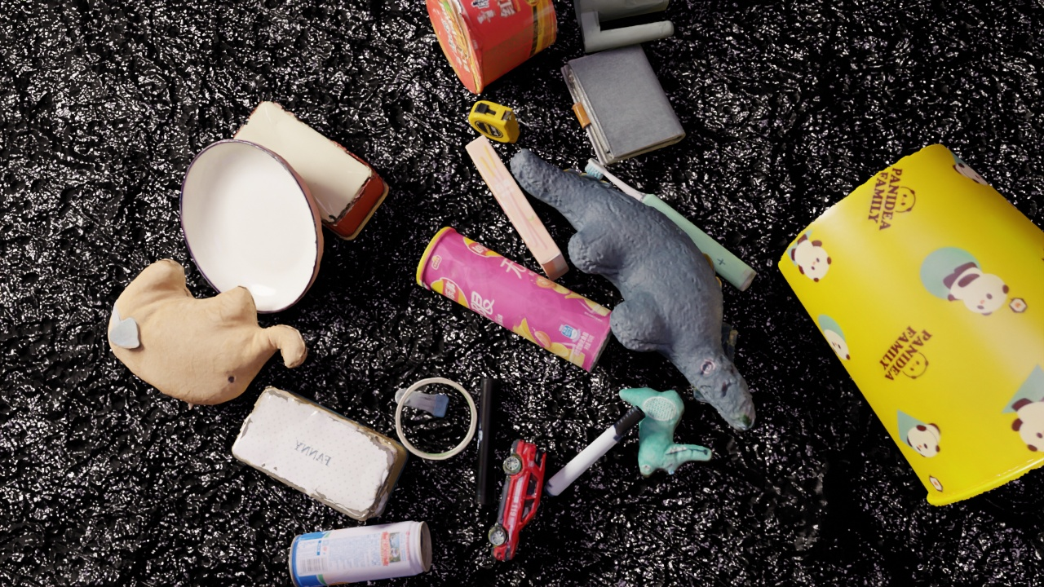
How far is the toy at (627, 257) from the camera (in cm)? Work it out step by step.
Edge pixels: (515, 154), (751, 427)
Physical span parallel to the image plane ~ 36.6 cm
Span in pixels = sqrt((751 - 515)**2 + (427 - 154)**2) = 361 px
Focal length ~ 750 px
Distance = focal length * physical span / span in pixels = 750 * 36.6 / 361 = 76.0 cm
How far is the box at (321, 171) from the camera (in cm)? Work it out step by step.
Edge pixels: (255, 108), (370, 218)
Physical span parallel to the image plane ~ 18.1 cm
Span in pixels = sqrt((370 - 255)**2 + (218 - 108)**2) = 159 px
Distance = focal length * physical span / span in pixels = 750 * 18.1 / 159 = 85.4 cm
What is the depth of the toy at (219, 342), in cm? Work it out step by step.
Edge pixels: (157, 260), (292, 368)
Physical span parallel to the image plane ~ 18.8 cm
Span in pixels = sqrt((292 - 157)**2 + (368 - 260)**2) = 173 px
Distance = focal length * physical span / span in pixels = 750 * 18.8 / 173 = 81.5 cm
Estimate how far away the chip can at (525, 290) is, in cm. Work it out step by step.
Edge pixels: (424, 251), (606, 343)
Physical span parallel to the image plane ~ 21.6 cm
Span in pixels = sqrt((606 - 424)**2 + (343 - 251)**2) = 204 px
Distance = focal length * physical span / span in pixels = 750 * 21.6 / 204 = 79.4 cm
